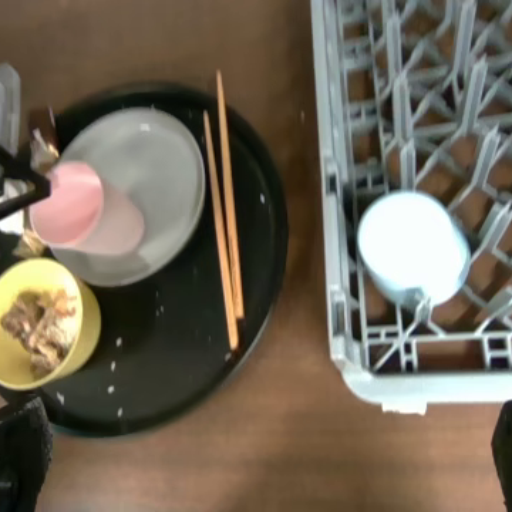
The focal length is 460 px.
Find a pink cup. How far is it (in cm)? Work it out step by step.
Position in the image: (87, 219)
Endpoints: (63, 248), (111, 186)
Size in pixels = √((111 − 63)² + (248 − 186)²) = 78 px
Actual size ≈ 6.6 cm
Distance from the camera = focal length × actual size ÷ size in pixels = 460 × 6.6 ÷ 78 = 38.9 cm
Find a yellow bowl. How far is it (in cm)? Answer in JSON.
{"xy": [39, 275], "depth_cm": 45.8}
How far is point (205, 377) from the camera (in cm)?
41.3
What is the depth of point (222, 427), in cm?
40.1
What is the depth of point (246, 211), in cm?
43.9
